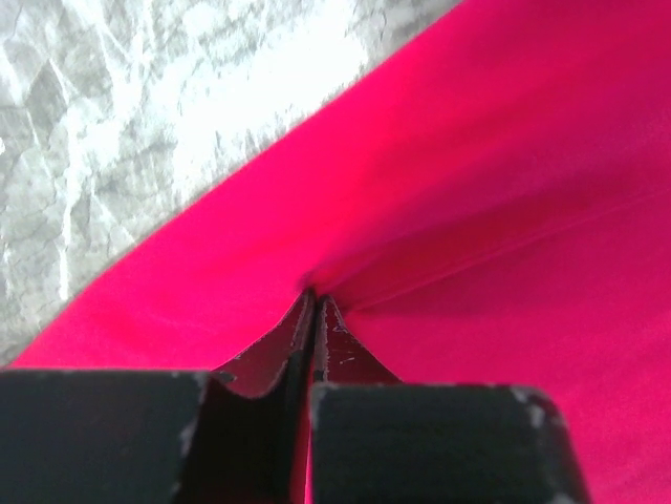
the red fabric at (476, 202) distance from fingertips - 6.5 centimeters
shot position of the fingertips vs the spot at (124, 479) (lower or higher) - higher
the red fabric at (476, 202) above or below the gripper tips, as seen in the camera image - above
